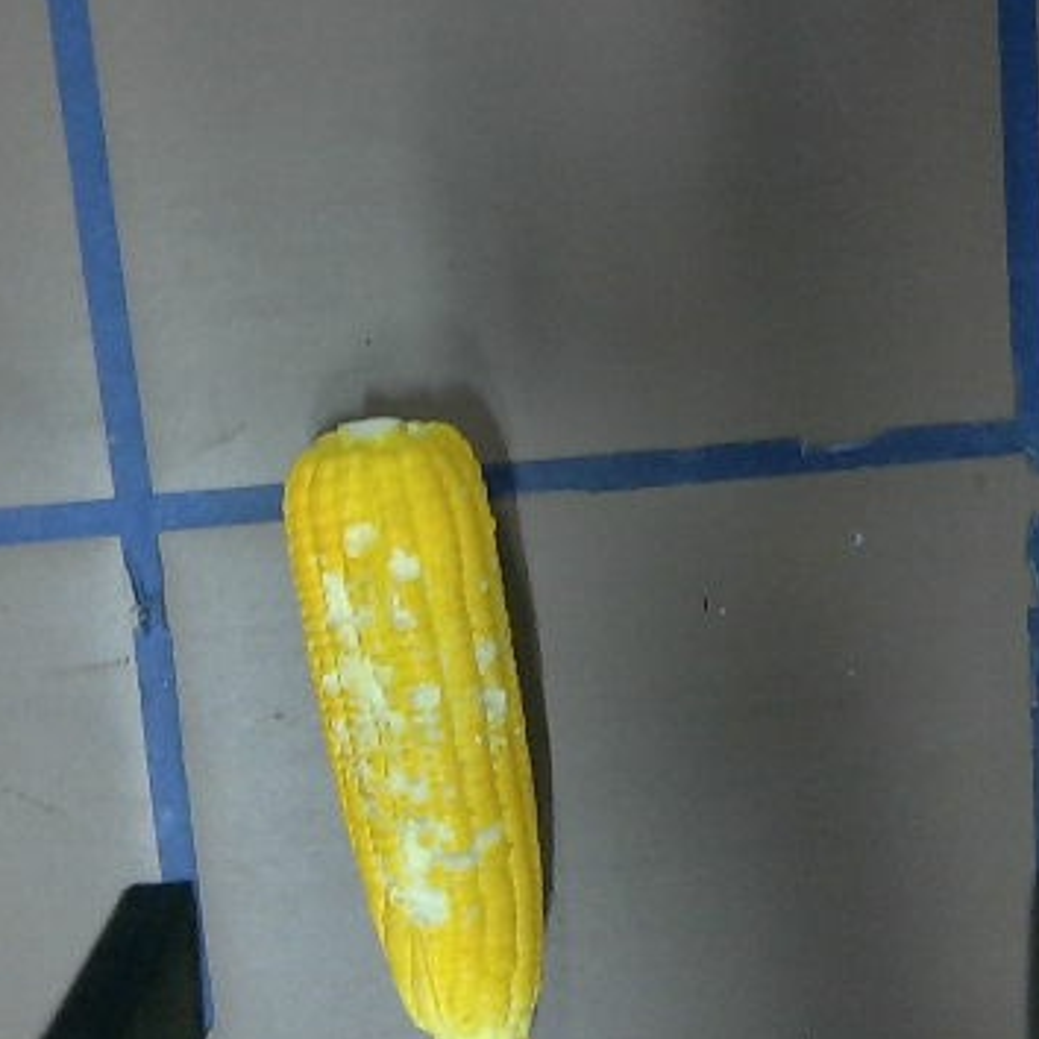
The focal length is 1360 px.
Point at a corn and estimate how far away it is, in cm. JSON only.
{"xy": [388, 506], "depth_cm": 31.5}
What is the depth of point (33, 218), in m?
0.350
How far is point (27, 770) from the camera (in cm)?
37.1
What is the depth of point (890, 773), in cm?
37.4
